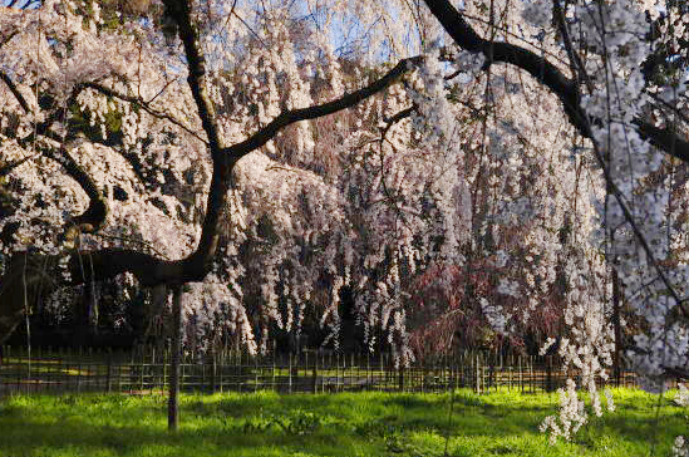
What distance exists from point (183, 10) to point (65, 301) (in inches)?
381

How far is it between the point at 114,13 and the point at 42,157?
236 centimetres

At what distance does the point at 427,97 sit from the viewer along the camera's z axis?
4181 millimetres

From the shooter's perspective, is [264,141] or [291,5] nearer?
[264,141]

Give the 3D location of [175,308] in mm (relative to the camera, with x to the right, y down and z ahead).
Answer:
(-1813, 856, 8841)

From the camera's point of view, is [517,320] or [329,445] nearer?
[329,445]

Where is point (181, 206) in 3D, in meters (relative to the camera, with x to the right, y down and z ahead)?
(-2.12, -0.28, 10.78)

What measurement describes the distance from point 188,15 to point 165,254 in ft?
13.7

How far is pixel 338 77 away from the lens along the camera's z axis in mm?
9895

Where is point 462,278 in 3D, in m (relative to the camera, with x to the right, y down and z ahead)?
(1.92, 0.81, 13.27)

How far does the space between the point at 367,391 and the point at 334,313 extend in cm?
142

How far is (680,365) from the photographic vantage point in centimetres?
216

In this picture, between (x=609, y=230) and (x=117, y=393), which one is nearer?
(x=609, y=230)

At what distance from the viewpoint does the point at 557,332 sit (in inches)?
529

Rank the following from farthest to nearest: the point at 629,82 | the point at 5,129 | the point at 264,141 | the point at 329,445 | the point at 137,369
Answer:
the point at 137,369, the point at 5,129, the point at 329,445, the point at 264,141, the point at 629,82

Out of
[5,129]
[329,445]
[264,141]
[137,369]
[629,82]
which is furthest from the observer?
[137,369]

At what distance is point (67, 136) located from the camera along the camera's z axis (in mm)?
9848

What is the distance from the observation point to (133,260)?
8.46m

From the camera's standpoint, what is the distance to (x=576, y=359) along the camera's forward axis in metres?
4.49

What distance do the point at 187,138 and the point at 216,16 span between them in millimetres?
1614

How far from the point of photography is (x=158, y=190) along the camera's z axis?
1045 cm

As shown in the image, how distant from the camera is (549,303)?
545 inches

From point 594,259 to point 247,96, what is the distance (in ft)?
21.9
